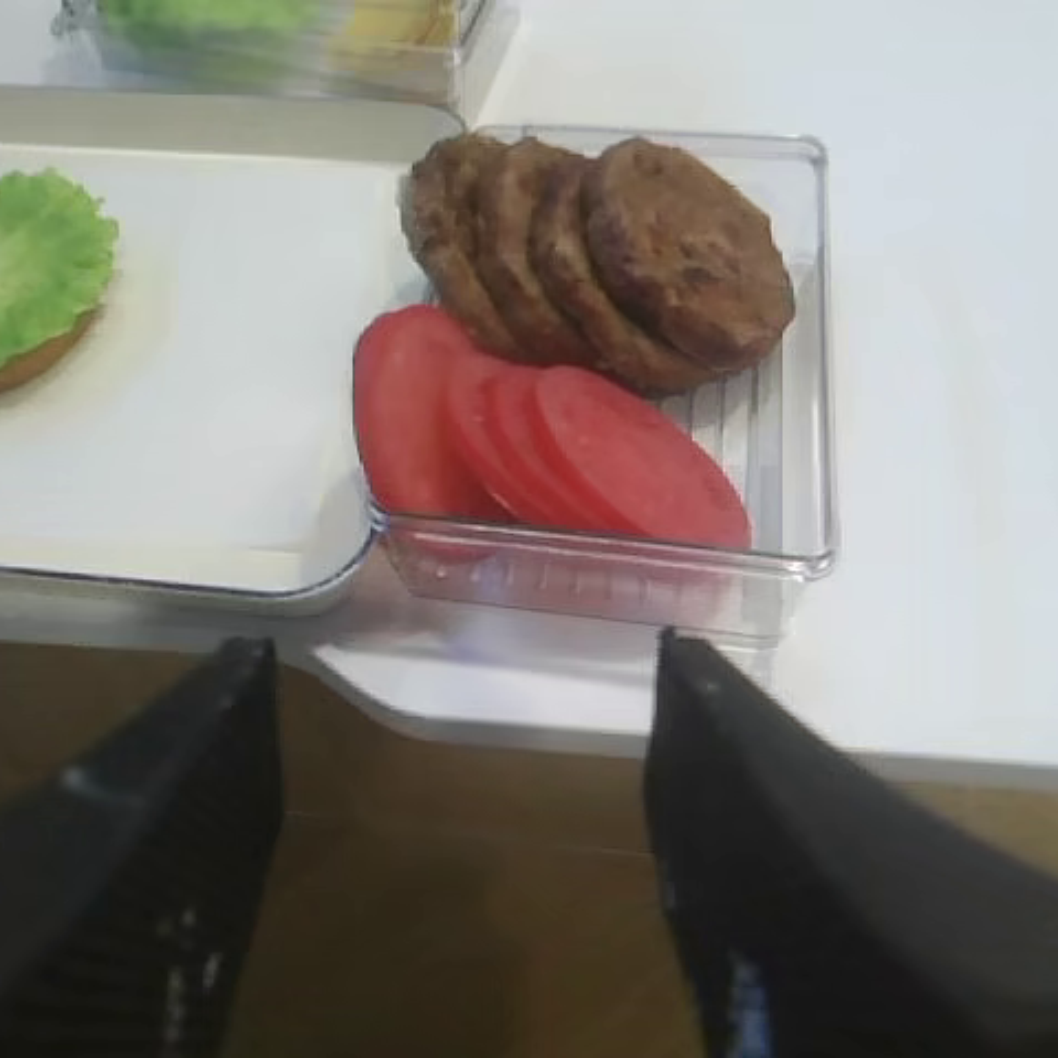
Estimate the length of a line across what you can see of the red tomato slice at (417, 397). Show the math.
True size ≈ 6.4 cm
Opposite edges: (401, 311), (439, 514)
Size in pixels = sqrt((439 - 401)^2 + (514 - 311)^2) = 207 px
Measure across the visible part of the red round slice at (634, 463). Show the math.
True size ≈ 8.3 cm
Opposite edges: (532, 399), (751, 538)
Size in pixels = sqrt((751 - 532)^2 + (538 - 399)^2) = 259 px
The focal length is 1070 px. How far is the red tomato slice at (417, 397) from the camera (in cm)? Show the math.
Depth = focal length * true size / size in pixels = 1070 * 6.4 / 207 = 33.1 cm
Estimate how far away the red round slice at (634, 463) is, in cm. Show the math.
Depth = focal length * true size / size in pixels = 1070 * 8.3 / 259 = 34.3 cm
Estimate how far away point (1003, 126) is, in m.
0.48
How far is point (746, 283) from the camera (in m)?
0.38
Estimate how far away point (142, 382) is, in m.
0.41
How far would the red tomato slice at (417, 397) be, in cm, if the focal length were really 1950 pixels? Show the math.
Depth = focal length * true size / size in pixels = 1950 * 6.4 / 207 = 60.3 cm
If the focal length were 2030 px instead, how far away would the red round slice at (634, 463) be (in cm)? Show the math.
Depth = focal length * true size / size in pixels = 2030 * 8.3 / 259 = 65.1 cm
